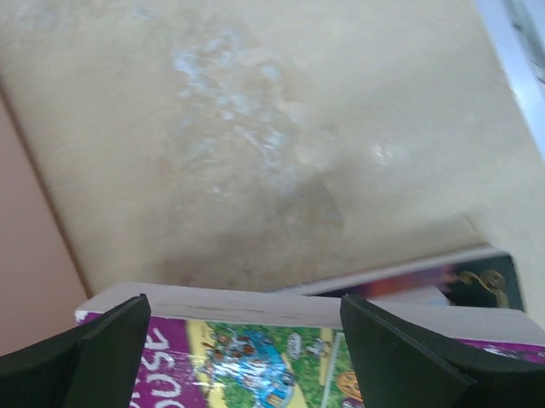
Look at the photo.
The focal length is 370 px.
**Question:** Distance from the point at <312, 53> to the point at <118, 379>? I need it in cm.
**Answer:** 18.6 centimeters.

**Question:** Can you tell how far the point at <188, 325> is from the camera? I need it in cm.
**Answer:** 15.4 centimeters.

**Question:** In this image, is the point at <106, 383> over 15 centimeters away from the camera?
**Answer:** No.

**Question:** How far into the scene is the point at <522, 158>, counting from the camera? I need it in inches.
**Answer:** 7.9 inches.

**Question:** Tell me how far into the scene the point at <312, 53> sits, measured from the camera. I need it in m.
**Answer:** 0.212 meters.

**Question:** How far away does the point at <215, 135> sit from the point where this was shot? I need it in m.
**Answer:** 0.226 meters.

